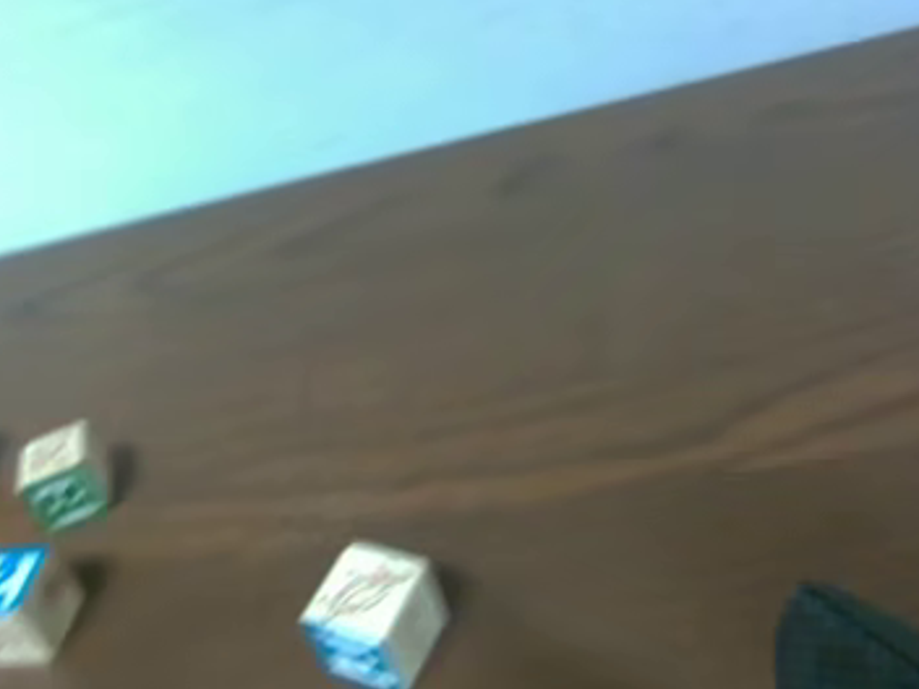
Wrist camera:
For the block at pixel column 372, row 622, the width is 0.039 meters.
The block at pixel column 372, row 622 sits 0.248 meters from the camera.
